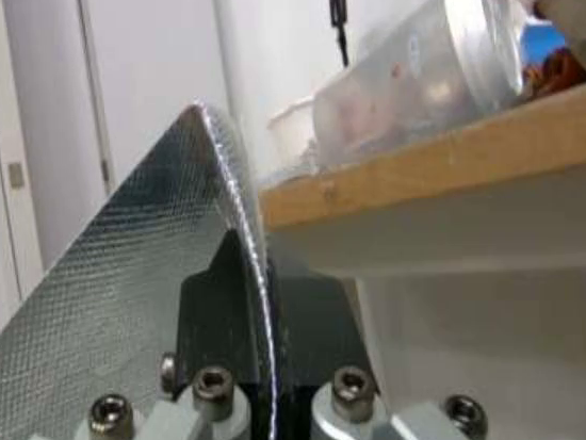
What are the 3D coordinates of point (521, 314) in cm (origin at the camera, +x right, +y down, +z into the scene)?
(39.7, 12.7, 98.9)

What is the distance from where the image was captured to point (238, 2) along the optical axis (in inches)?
58.06

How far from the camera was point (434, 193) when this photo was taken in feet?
0.853

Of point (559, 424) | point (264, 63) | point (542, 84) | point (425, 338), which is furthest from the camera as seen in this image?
point (264, 63)

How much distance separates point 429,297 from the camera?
1.135m

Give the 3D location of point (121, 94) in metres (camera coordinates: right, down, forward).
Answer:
(-0.448, -0.248, 1.317)

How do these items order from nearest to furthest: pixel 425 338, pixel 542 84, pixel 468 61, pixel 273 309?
1. pixel 273 309
2. pixel 468 61
3. pixel 542 84
4. pixel 425 338

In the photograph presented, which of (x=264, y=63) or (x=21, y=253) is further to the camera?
(x=264, y=63)

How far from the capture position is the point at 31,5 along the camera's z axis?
4.076ft

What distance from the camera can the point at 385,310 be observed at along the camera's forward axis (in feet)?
4.042

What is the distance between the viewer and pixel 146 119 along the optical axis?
135.7 centimetres

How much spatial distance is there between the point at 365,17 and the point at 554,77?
2.449 feet

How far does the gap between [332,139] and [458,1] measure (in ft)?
0.388

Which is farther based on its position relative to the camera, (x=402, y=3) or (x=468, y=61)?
(x=402, y=3)

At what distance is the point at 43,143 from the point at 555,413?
3.861 feet

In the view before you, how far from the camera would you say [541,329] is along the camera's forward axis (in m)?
0.963

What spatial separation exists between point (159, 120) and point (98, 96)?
17.0 centimetres

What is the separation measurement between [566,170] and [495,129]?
28 millimetres

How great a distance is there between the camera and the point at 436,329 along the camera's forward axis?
1.130m

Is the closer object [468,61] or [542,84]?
[468,61]

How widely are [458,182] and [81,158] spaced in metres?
1.201

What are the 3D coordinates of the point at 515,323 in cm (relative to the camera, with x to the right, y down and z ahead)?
(39.1, 14.0, 99.9)

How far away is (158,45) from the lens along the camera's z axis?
54.79 inches
